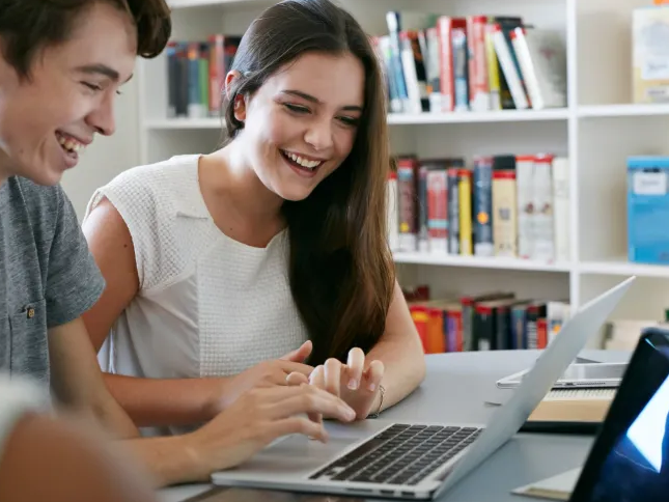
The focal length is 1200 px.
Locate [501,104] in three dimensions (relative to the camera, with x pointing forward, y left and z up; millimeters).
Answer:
(3534, -484, 427)

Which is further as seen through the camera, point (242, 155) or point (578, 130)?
point (578, 130)

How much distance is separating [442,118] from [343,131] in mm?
1598

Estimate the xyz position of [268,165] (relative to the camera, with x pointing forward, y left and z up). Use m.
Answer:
(1.99, 0.11, 0.14)

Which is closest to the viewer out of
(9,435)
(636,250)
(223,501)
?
(9,435)

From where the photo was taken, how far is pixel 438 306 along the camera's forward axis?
3736 mm

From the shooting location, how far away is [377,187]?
2.06m

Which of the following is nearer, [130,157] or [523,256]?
[523,256]

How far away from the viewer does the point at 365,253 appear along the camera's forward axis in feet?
6.70

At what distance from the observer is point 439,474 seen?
130 cm

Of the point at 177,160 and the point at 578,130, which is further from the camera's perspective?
the point at 578,130

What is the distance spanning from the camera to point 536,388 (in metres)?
1.36

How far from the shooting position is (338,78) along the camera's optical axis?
198cm

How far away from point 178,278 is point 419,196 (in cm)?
188

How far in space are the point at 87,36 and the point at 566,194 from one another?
2.22 metres

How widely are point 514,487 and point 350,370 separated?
1.14 feet

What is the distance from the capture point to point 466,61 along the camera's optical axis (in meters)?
3.57

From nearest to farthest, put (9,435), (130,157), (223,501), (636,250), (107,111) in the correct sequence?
1. (9,435)
2. (223,501)
3. (107,111)
4. (636,250)
5. (130,157)

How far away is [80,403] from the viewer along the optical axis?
166 cm

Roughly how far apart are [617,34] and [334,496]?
2480 mm

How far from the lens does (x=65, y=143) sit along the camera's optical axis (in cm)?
144

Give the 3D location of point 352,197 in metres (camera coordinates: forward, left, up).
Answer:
(2.07, -0.03, 0.09)

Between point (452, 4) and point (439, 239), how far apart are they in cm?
79
